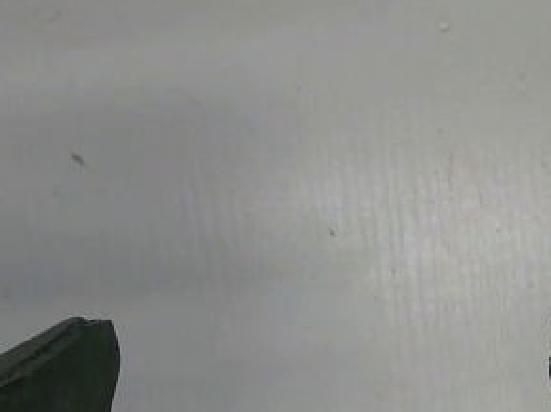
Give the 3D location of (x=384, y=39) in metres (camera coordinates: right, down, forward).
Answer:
(0.039, -0.059, 0.265)

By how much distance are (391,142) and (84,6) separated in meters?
0.114

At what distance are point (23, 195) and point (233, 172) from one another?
7.0 cm

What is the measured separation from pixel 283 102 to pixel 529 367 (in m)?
0.131

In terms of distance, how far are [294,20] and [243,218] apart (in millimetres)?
71

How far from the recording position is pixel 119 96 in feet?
0.851

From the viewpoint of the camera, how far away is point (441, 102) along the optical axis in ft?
0.873

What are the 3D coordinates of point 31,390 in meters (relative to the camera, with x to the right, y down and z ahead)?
(-0.036, 0.027, 0.112)

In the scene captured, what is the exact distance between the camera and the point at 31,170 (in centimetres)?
25.7

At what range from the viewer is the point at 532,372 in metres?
0.267

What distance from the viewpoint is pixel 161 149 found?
10.24 inches

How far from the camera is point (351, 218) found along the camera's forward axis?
264 mm

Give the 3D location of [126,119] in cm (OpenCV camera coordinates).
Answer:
(-5.0, -2.9, 25.9)

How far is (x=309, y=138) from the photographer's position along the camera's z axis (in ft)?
0.863

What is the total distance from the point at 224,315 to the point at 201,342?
0.012 meters

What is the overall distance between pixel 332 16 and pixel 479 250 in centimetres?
9.8

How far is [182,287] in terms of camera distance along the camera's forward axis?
26.0 centimetres

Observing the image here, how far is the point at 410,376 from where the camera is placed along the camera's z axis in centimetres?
26.4
